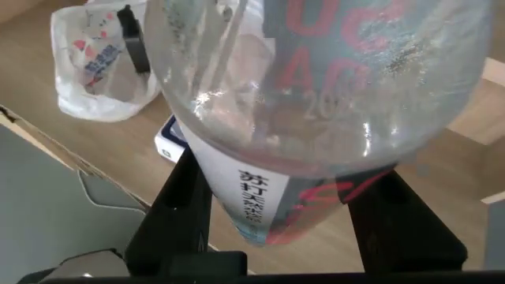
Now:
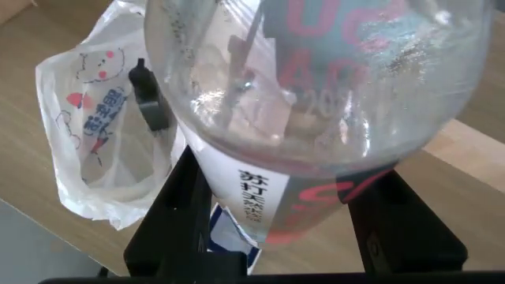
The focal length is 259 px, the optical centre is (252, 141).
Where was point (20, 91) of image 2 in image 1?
[40, 43]
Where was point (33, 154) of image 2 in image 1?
[42, 83]
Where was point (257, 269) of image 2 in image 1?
hidden
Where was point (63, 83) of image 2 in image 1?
[72, 31]
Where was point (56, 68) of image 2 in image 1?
[67, 19]
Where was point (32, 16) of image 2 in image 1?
out of view
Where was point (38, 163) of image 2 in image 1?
[45, 89]
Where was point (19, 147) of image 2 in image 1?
[33, 78]
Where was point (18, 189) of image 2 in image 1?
[27, 105]
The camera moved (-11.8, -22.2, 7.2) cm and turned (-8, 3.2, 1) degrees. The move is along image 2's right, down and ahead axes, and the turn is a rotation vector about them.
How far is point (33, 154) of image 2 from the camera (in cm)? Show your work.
Same point in image 1: (42, 83)
Lens distortion: small
Corrected for the turn = (42, 83) rotated by (8, -3.2, -1) degrees = (5, 44)
Shift in y = 44 - 154 = -110 px
Pixels from centre = 44 - 141 = -97 px
Depth = (focal length * move down - pixels from centre * move ahead) / shift = (259 * (-22.2) - (-97) * 7.2) / (-110) = (-5749.8 - (-698.4)) / (-110) = -5051.4 / (-110) = 45.9 cm
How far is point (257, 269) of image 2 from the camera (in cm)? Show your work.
Same point in image 1: hidden, so can't triangulate
Estimated depth ~ 43.8 cm
